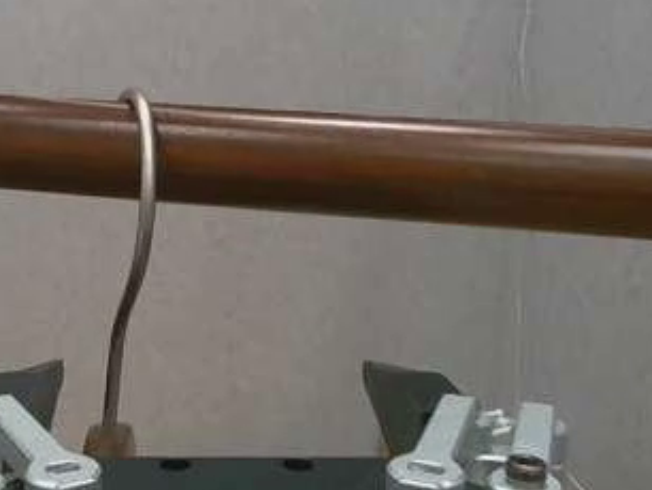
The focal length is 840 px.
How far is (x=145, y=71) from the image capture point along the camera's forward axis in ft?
5.836

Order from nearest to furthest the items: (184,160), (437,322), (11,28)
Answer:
(184,160) < (11,28) < (437,322)

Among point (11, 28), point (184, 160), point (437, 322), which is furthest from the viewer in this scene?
point (437, 322)

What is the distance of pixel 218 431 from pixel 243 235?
0.457 metres

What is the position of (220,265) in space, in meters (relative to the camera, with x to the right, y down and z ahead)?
(-0.242, 0.046, 1.898)

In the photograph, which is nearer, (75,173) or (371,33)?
(75,173)

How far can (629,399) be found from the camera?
1.815 metres

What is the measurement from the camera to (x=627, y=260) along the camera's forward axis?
183.0 centimetres

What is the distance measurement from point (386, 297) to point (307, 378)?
0.272 m

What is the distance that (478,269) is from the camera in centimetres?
216.4

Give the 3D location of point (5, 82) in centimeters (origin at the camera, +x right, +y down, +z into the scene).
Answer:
(-67.0, -34.2, 165.7)

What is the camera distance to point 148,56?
177.8 centimetres

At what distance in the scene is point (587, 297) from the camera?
6.326ft

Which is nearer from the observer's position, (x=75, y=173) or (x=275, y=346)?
(x=75, y=173)

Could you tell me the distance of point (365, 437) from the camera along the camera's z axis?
208.4 centimetres

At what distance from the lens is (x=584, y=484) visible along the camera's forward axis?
6.262ft

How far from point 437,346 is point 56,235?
967 mm

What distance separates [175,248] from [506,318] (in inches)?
33.51

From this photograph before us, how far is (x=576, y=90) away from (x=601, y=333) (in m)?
0.537

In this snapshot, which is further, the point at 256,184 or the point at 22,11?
the point at 22,11

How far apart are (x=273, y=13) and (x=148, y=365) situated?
2.777ft

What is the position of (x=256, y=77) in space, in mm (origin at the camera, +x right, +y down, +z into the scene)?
(-158, -381, 1886)

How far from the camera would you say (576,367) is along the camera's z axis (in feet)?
6.397
